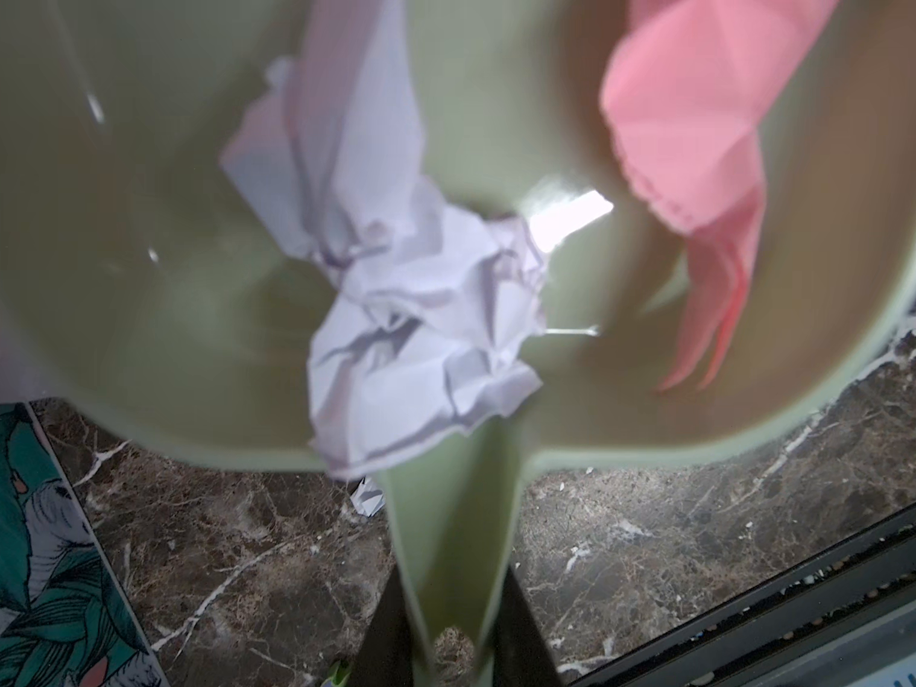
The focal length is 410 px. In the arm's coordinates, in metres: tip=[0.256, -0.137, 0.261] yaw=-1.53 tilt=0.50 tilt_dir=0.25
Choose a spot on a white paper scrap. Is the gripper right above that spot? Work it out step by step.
White paper scrap: pixel (401, 330)
Where the gripper would land: (448, 585)
Gap right in the picture ≈ -0.002 m
Gap up in the picture ≈ 0.052 m
Picture right, in the arm's axes = (cos(yaw), sin(yaw)) = (cos(-1.53), sin(-1.53)) = (0.041, -0.999)
Picture up, in the arm's axes = (-sin(yaw), cos(yaw)) = (0.999, 0.041)
Move = gap right × picture right + gap up × picture up = -0.002 × (0.041, -0.999) + 0.052 × (0.999, 0.041) = (0.052, 0.004) m
Target = tip + move = (0.256, -0.137) + (0.052, 0.004) = (0.308, -0.133) m
Distance to move = √(0.052² + 0.004²) = 0.052 m
Lined up (within 0.02 m)? 0.052 ≥ 0.02, so no
